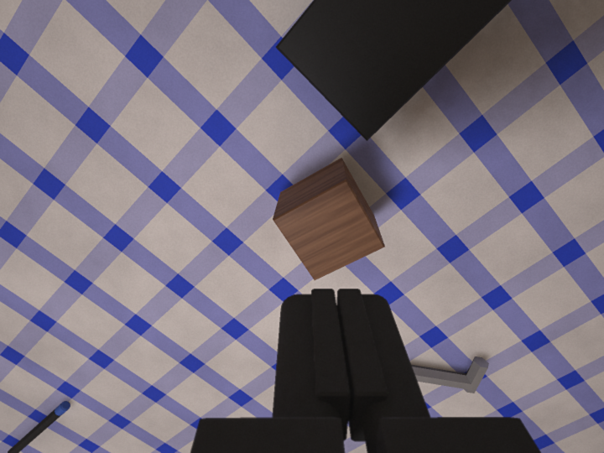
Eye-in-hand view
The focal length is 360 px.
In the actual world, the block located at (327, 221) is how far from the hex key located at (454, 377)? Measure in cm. 15.2 centimetres
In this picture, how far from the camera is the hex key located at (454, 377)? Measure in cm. 23.2 centimetres
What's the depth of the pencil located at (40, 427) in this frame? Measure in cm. 27.1 centimetres
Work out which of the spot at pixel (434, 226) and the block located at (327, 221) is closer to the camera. the block located at (327, 221)
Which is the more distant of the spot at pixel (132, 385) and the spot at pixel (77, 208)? the spot at pixel (132, 385)
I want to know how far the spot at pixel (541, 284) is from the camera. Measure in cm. 20.7 centimetres
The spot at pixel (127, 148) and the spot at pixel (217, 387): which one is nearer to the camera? the spot at pixel (127, 148)
